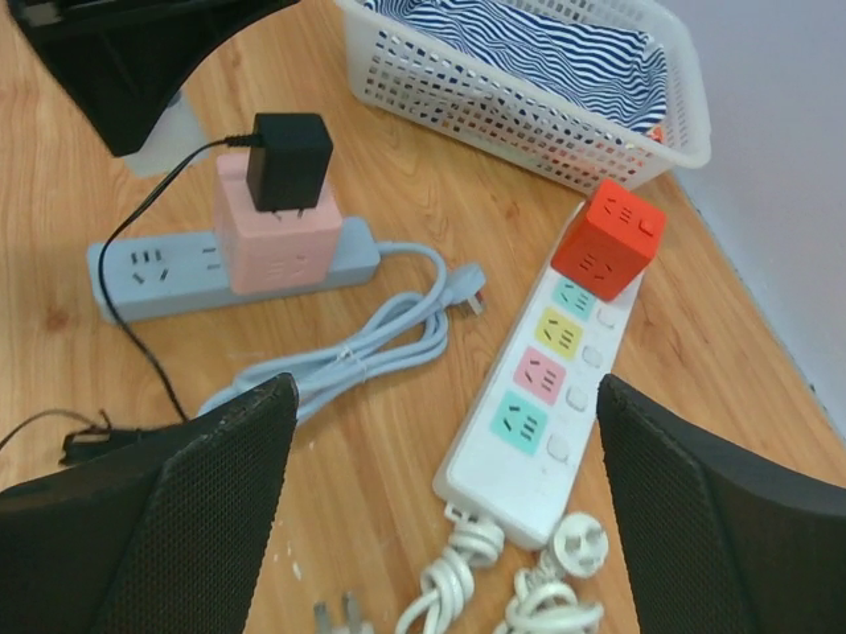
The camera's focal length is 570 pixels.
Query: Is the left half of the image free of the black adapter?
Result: no
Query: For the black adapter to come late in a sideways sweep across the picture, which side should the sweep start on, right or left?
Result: right
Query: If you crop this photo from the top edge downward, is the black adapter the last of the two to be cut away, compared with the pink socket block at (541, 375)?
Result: no
